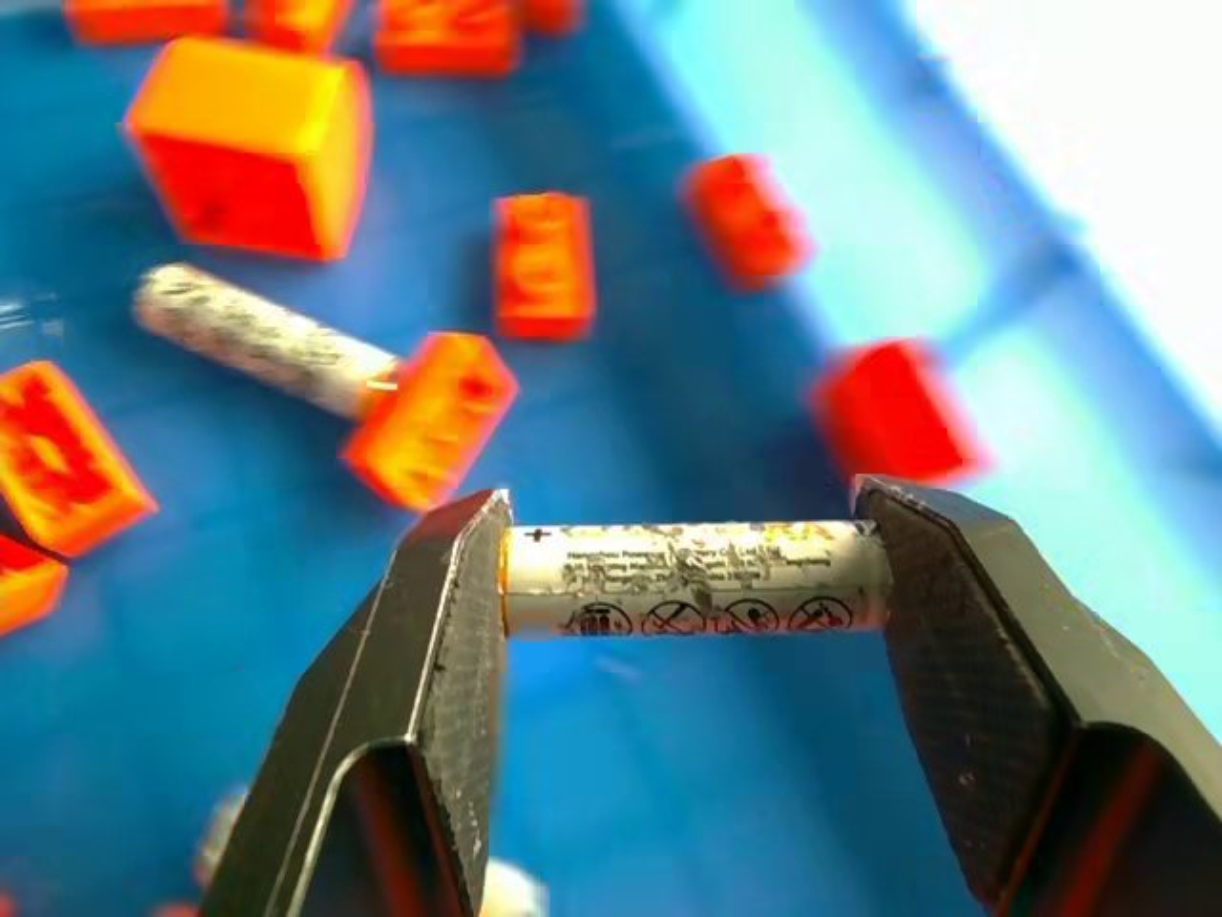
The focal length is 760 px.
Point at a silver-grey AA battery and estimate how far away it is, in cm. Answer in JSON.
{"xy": [770, 577], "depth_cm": 9.1}
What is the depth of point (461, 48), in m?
0.184
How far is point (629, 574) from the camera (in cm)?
9.0
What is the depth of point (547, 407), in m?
0.157
